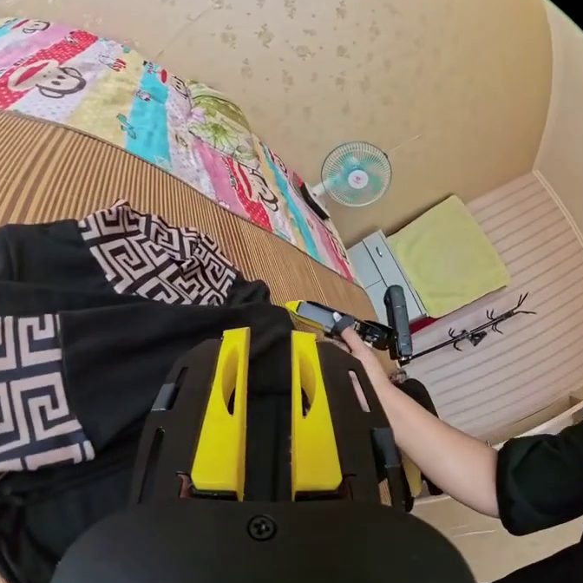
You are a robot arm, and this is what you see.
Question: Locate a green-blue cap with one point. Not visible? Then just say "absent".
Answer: absent

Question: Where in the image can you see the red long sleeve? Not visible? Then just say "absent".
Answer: absent

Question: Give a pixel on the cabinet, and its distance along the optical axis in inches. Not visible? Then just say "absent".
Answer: (383, 259), 78.1 inches

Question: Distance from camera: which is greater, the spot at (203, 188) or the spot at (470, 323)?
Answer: The spot at (470, 323)

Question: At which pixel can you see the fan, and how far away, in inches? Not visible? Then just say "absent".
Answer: (355, 172), 44.6 inches

